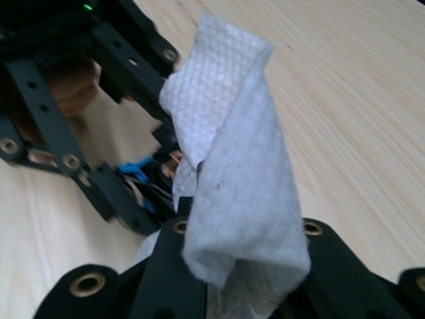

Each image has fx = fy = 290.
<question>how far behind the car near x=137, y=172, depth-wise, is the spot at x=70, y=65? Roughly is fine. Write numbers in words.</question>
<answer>two centimetres</answer>
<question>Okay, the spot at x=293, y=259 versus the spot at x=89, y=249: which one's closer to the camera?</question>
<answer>the spot at x=293, y=259</answer>
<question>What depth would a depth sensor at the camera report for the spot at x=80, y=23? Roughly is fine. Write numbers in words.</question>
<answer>twelve centimetres</answer>
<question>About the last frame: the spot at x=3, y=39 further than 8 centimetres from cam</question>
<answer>yep</answer>
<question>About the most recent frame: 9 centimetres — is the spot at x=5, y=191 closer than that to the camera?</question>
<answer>nope</answer>
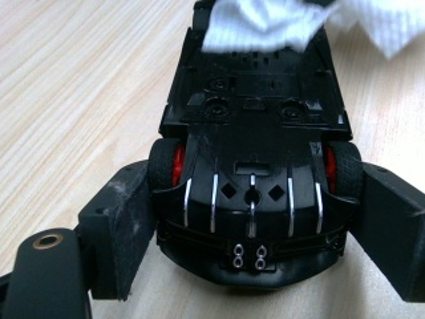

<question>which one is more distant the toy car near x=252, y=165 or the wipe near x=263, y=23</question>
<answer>the wipe</answer>
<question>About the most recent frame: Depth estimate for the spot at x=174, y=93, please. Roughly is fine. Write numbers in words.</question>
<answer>ten centimetres</answer>
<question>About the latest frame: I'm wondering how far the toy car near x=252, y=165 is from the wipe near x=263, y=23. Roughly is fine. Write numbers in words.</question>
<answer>six centimetres</answer>
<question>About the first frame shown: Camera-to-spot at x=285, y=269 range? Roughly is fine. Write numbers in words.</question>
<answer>six centimetres</answer>
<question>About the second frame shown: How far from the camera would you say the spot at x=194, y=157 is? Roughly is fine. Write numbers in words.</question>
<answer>eight centimetres</answer>
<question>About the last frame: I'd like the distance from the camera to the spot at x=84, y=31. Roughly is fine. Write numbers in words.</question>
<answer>twenty-two centimetres</answer>
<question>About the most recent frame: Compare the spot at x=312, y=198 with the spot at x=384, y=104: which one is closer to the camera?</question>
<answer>the spot at x=312, y=198</answer>
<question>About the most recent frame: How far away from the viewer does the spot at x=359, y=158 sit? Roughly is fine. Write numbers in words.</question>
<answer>eight centimetres</answer>
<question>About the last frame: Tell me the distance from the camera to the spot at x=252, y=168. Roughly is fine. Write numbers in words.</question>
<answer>eight centimetres</answer>
